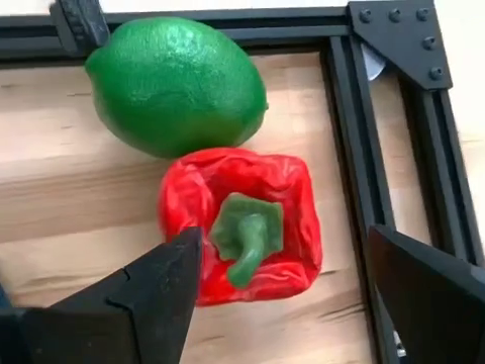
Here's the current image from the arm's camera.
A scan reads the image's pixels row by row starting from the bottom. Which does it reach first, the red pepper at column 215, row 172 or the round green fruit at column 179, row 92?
the red pepper
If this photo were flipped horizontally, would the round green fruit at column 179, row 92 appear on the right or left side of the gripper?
right
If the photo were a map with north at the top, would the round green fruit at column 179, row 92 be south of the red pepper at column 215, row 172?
no
